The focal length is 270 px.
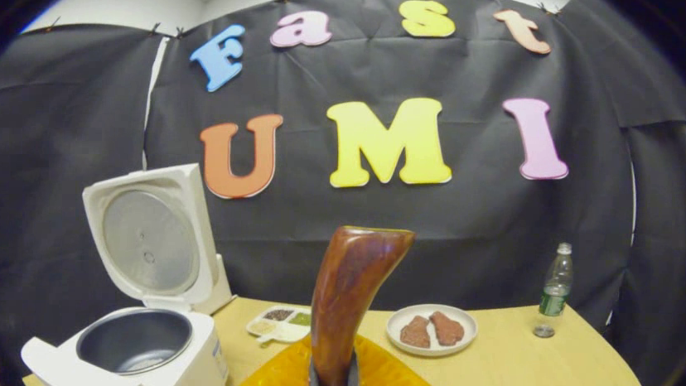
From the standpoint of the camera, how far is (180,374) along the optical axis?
176 mm

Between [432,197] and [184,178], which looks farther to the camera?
[432,197]

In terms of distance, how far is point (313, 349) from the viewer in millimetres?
90

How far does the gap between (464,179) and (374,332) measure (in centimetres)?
52.1

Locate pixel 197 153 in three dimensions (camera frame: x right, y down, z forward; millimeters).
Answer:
(-480, -167, 792)

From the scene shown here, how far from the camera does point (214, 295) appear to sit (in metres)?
0.628

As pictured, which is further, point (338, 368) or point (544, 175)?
point (544, 175)

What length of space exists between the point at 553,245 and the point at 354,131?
2.426 feet

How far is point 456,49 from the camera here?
74.7cm

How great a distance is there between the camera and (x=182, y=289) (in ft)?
1.060

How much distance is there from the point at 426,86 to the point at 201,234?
0.780m

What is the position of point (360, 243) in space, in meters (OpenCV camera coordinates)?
(0.006, 0.020, 0.090)

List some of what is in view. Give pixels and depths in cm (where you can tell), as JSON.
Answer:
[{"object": "plate", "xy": [431, 329], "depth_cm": 48.9}, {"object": "table", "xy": [543, 385]}, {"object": "wooden spoon", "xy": [344, 302], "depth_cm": 8.8}, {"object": "white rice cooker", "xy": [128, 368]}, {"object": "bottle", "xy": [553, 291], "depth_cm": 37.0}]

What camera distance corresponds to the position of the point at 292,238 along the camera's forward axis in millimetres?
773

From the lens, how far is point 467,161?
71.0cm

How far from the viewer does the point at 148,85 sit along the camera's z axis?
0.777 m

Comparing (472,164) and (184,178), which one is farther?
(472,164)

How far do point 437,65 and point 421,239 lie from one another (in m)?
0.652
